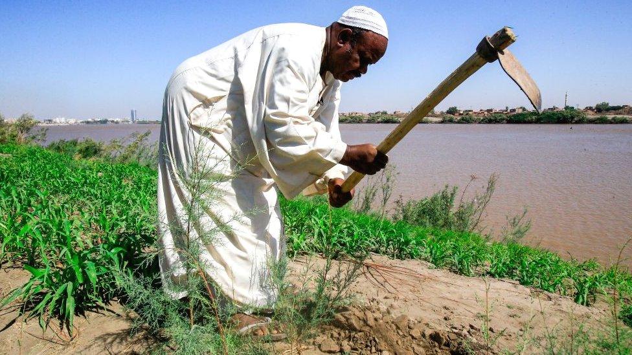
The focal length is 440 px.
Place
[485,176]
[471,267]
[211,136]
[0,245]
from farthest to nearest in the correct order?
1. [485,176]
2. [471,267]
3. [0,245]
4. [211,136]

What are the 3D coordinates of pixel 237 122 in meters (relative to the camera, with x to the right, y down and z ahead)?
(-0.41, -0.29, 2.31)

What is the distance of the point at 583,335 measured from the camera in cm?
180

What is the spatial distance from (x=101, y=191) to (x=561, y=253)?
19.6ft

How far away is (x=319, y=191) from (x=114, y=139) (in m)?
11.3

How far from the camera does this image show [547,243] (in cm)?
657

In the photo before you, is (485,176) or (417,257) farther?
(485,176)

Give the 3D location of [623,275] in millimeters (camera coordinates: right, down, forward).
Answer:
(2994, 959, 4289)

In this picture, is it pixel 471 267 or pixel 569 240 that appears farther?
pixel 569 240

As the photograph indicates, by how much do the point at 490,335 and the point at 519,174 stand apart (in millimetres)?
10298

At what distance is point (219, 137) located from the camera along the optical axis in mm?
2266

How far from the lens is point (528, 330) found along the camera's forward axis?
8.76 feet

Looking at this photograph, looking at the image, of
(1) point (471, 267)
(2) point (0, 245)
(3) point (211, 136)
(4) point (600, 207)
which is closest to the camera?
(3) point (211, 136)

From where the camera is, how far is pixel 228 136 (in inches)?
90.6

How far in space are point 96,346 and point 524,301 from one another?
2.83m

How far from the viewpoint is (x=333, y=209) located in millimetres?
4992

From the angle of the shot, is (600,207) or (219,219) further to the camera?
(600,207)

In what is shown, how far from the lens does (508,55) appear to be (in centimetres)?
226

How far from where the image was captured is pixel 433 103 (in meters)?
2.39

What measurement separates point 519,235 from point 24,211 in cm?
584

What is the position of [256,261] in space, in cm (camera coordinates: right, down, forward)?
(-32, 46, 240)

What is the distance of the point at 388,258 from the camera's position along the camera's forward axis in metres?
3.95

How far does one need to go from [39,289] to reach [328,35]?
2.13m
